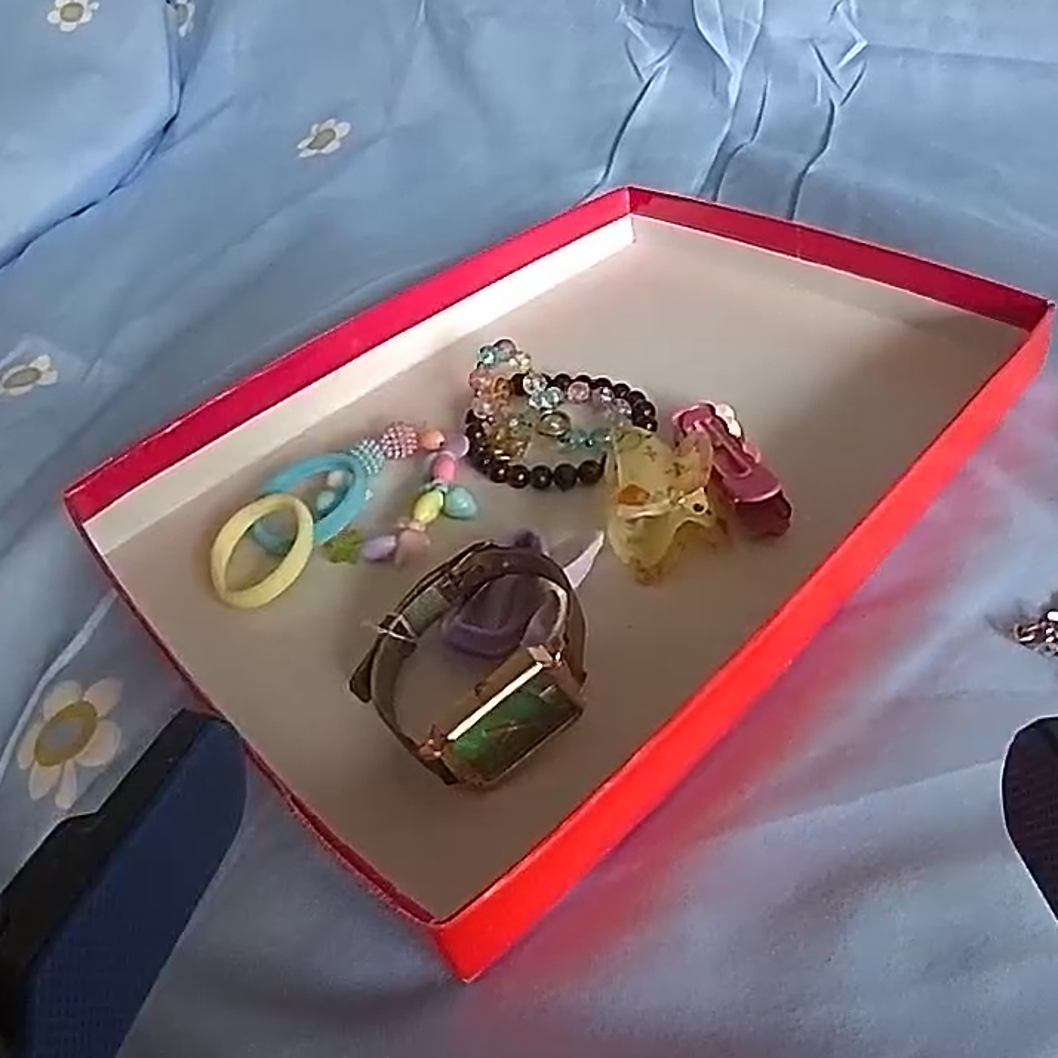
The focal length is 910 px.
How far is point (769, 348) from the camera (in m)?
0.341
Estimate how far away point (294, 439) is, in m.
0.326
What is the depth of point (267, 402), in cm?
31.7
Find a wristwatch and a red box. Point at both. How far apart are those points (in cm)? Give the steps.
Wristwatch: at (528, 698), depth ≈ 19.3 cm
Red box: at (866, 365), depth ≈ 32.5 cm
Difference in the image plane ≈ 14.0 cm
Depth difference = 32.5 - 19.3 = 13.2 cm
Straight-line distance = √(difference in the image plane² + depth difference²) = √(14.0² + 13.2²) = 19.2 cm
